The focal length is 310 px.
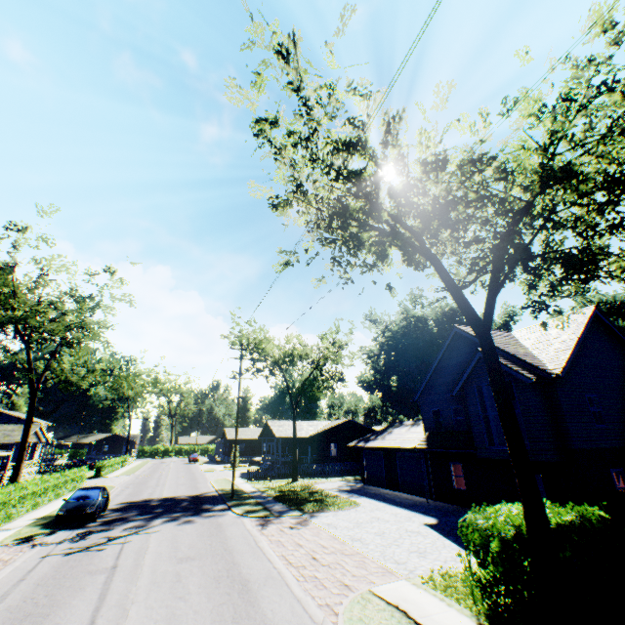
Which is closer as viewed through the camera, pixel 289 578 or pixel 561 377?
pixel 289 578

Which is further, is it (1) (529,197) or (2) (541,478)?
(2) (541,478)

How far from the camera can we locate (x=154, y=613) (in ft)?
26.9

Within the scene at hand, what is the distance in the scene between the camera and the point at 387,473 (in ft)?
89.4

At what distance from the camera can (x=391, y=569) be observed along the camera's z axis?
10.6 m

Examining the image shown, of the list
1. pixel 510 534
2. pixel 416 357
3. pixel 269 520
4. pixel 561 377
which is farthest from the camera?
pixel 416 357

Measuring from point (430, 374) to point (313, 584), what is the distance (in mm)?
16684

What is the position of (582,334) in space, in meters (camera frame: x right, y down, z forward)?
(15.04, 1.22, 17.41)

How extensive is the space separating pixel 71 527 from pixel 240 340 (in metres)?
20.6

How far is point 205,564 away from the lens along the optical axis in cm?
1135

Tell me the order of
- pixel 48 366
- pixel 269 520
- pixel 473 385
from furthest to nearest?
pixel 48 366 → pixel 473 385 → pixel 269 520

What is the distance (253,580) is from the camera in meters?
9.98

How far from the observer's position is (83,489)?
62.6ft

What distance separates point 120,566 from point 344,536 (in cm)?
900

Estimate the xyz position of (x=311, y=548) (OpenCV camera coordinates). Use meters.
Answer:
(-0.06, 9.56, 12.66)

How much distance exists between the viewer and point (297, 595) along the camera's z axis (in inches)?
354

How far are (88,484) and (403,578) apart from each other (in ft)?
123

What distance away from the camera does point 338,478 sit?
3534 centimetres

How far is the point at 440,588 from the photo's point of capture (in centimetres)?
920

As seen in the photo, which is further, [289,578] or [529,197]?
[529,197]

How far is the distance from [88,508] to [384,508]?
17320mm

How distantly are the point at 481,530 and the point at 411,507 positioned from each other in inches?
551

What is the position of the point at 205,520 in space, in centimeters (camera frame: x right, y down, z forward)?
(-600, 1170, 1753)
